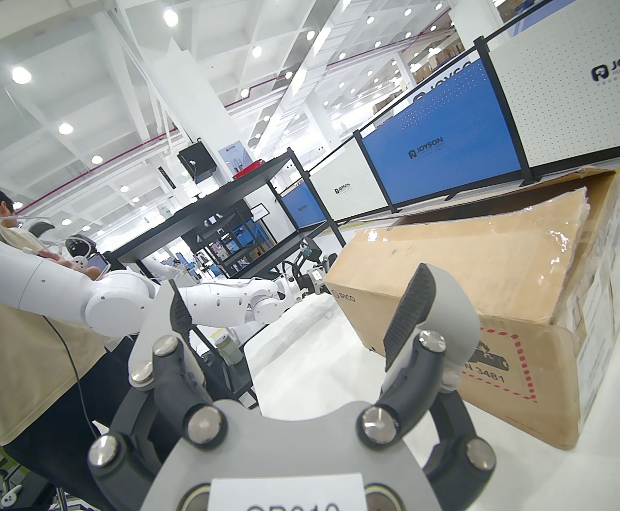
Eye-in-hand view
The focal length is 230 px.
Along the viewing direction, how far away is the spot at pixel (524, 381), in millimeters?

182 mm

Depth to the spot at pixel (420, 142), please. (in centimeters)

238.1 cm

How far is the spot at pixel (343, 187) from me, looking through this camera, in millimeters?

3667 mm

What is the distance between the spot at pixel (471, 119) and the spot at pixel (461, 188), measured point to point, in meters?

0.677 m

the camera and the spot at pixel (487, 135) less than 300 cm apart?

Yep

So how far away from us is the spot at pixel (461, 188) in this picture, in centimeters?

233.7 cm

